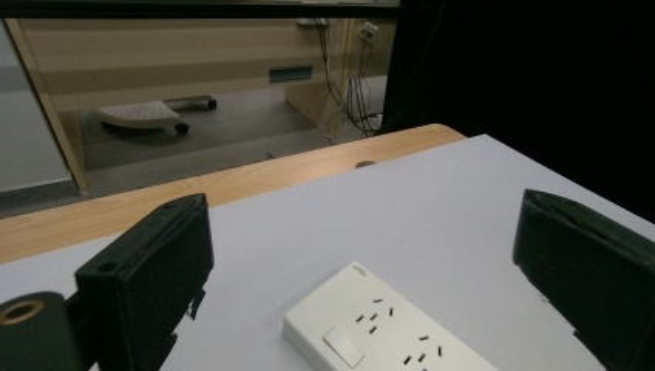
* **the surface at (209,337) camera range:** 25.9 centimetres
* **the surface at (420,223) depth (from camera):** 39.5 centimetres
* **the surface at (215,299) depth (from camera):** 28.7 centimetres
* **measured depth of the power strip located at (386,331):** 25.1 centimetres
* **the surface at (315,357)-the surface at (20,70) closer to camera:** The surface at (315,357)
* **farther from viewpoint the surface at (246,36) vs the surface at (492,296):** The surface at (246,36)
